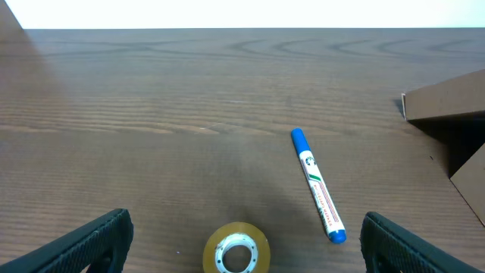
Q1. After the tape roll at (238, 233) and the marker at (329, 215) trade places, the marker at (329, 215) ends up on which side of where it started in the image, right or left?
A1. left

Q2. Using column numbers that increase to the right, is the column of the marker at (329, 215) the bigger number compared with the tape roll at (238, 233)?
A2. yes

